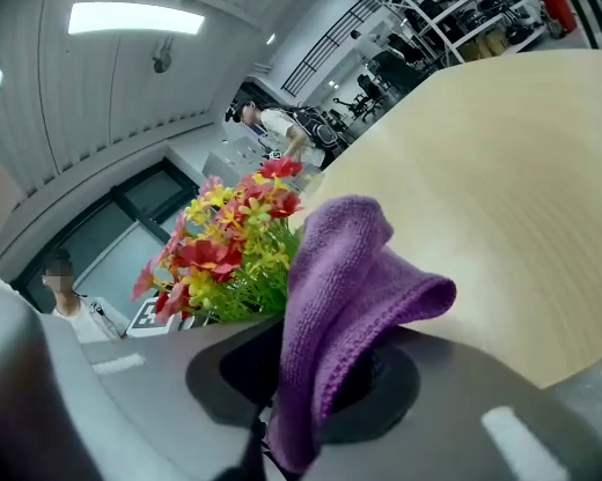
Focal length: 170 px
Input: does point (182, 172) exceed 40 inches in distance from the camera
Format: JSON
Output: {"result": true}
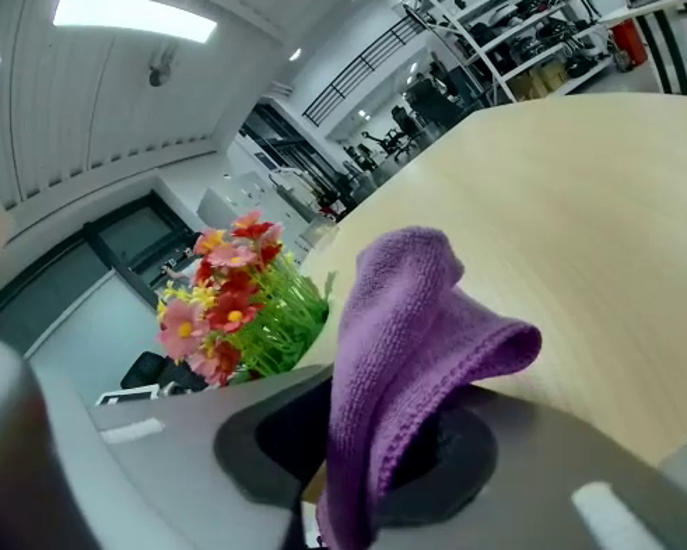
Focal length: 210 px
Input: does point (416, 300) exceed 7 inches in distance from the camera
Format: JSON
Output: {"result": false}
